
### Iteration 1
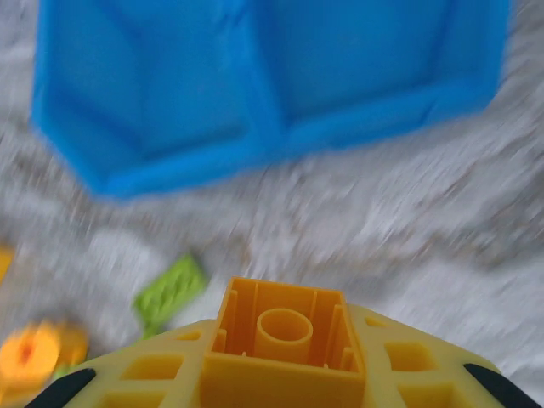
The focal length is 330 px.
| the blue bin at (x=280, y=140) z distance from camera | 23.9 cm |
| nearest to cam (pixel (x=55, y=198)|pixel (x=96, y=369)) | Pixel (x=96, y=369) |
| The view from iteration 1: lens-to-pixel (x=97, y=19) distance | 32.0 cm |

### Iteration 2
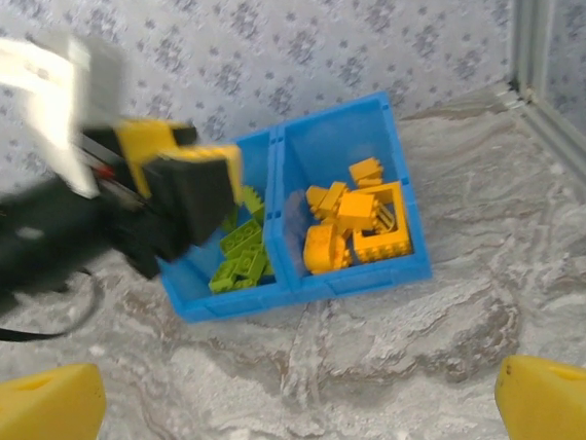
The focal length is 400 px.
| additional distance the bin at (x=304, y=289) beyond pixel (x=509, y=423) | 35.8 cm |
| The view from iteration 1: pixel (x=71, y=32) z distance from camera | 28.3 cm |
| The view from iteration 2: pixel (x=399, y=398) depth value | 39.0 cm |
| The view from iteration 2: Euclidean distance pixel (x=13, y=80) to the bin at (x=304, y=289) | 32.8 cm |
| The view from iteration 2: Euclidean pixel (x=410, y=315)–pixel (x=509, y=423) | 36.5 cm |
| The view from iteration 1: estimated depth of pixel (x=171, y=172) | 26.2 cm |
